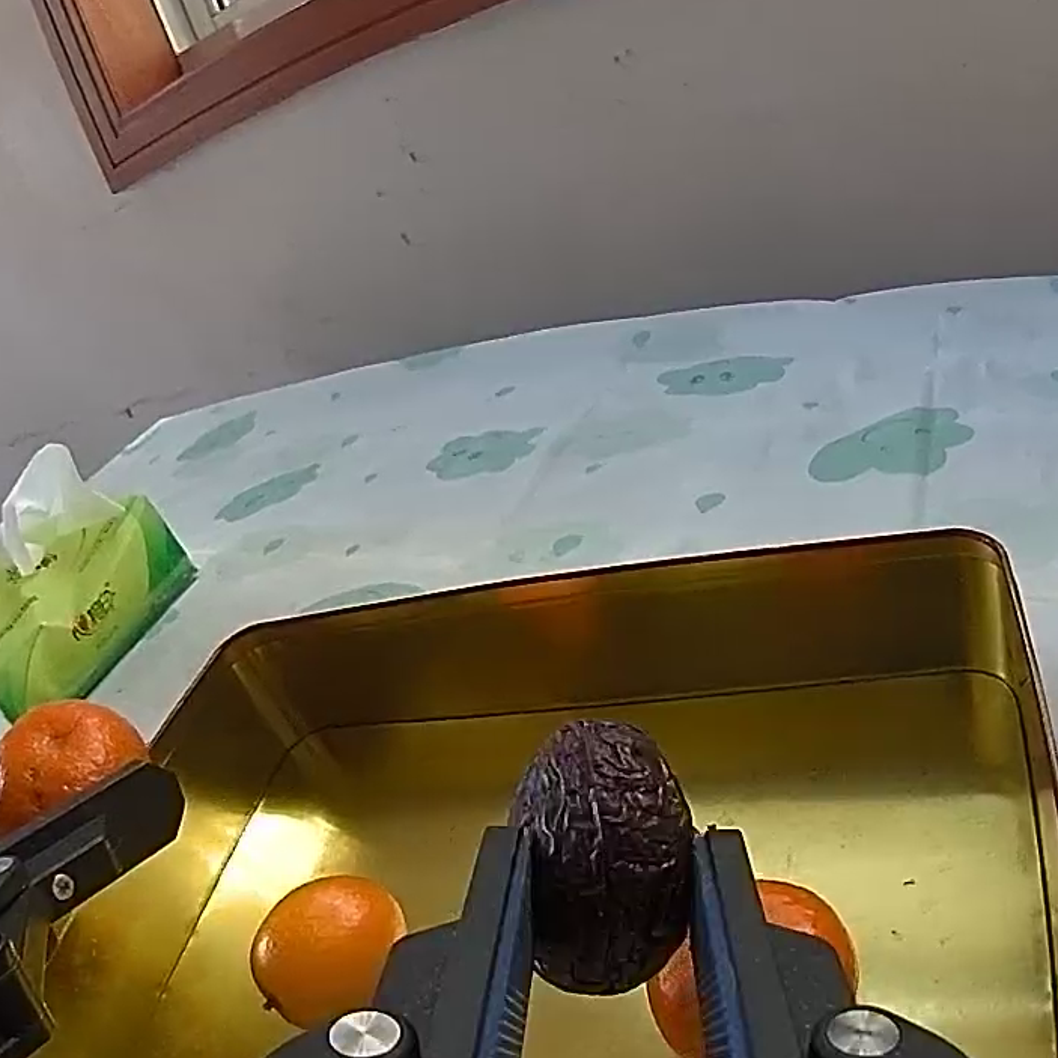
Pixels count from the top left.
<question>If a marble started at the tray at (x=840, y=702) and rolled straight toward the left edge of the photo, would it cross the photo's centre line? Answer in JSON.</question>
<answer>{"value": "yes"}</answer>
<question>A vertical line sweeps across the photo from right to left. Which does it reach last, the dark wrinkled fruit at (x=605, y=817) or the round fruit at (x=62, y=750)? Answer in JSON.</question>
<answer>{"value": "the round fruit"}</answer>
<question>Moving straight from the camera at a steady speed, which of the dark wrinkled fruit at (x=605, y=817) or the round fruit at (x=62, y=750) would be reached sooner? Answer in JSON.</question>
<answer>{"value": "the dark wrinkled fruit"}</answer>
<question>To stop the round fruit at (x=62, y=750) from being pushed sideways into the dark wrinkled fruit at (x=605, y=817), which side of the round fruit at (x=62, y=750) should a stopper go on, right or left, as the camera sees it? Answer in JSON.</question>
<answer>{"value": "right"}</answer>
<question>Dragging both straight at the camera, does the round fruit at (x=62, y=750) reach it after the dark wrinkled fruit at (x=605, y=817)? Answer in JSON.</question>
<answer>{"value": "yes"}</answer>
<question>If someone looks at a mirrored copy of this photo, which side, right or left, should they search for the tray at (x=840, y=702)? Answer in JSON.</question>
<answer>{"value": "left"}</answer>
